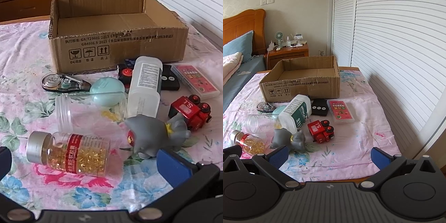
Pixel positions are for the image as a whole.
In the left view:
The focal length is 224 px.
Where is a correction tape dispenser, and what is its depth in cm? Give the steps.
Pixel: (62, 82)
Edge pixels: (41, 83), (90, 83)
Apparent size = 90 - 41 = 49 px
Actual size ≈ 8.3 cm
Distance = focal length * actual size / apparent size = 224 * 8.3 / 49 = 37.9 cm
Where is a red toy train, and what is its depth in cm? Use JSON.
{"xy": [190, 111], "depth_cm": 28.7}
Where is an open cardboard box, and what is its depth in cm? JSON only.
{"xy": [117, 38], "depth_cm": 36.5}
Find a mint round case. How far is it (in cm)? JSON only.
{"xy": [107, 89], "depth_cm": 33.8}
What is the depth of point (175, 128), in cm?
25.2
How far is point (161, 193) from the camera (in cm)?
22.8
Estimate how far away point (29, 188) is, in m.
0.244
